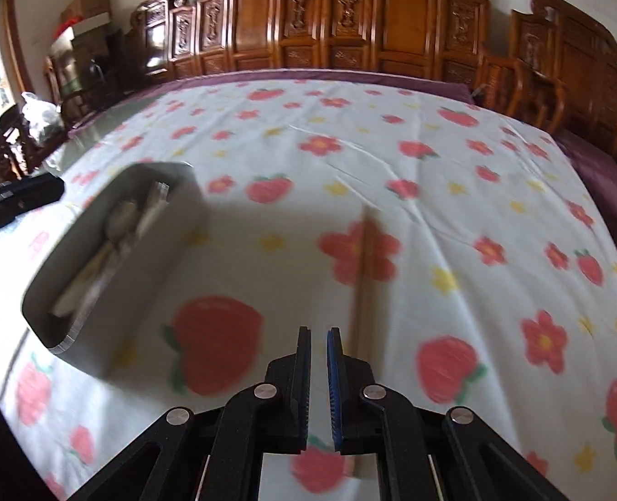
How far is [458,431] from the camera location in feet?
0.16

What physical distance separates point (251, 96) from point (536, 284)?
1.890ft

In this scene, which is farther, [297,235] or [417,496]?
[297,235]

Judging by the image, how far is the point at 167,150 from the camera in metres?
0.39

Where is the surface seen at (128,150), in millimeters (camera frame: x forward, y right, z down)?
(426, -339, -194)

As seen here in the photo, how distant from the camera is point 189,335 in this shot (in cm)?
18.9

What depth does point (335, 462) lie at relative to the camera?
0.13m

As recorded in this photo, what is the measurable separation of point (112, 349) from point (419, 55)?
1.28m

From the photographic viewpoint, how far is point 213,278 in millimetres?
221

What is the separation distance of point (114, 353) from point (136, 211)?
0.15 metres

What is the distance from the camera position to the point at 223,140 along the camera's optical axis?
0.38 meters

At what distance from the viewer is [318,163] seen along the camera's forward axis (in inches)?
12.49

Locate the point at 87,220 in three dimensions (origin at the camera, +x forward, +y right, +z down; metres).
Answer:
(0.230, -0.235, -0.036)

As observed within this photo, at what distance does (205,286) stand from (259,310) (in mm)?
53

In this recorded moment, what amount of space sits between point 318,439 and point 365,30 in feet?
4.28

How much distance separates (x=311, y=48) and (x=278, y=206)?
114.0 cm

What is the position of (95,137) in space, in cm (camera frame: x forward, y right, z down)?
(54.6, -56.8, -31.1)

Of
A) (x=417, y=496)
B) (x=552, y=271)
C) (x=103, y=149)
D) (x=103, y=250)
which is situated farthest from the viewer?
(x=103, y=149)

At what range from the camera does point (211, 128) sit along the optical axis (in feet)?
1.38

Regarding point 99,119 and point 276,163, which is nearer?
point 276,163

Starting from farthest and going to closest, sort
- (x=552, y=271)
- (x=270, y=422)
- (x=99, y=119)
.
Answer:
(x=99, y=119), (x=552, y=271), (x=270, y=422)

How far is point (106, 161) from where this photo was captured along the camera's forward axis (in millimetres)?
414

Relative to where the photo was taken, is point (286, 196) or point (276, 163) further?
point (276, 163)
